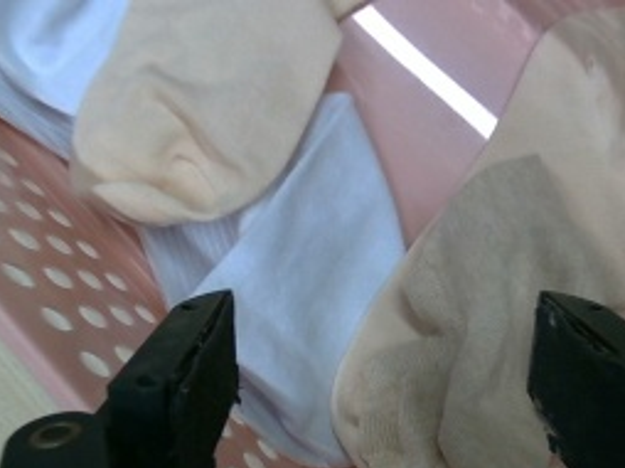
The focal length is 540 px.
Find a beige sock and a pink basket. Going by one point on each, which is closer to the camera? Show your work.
Beige sock: pixel (203, 92), depth: about 17.6 cm
Pink basket: pixel (45, 262), depth: about 14.9 cm
Compare the depths: 14.9 < 17.6
Closer to the camera: pink basket
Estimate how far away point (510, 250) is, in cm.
15.7
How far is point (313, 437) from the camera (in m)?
0.178
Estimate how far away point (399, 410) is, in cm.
16.8
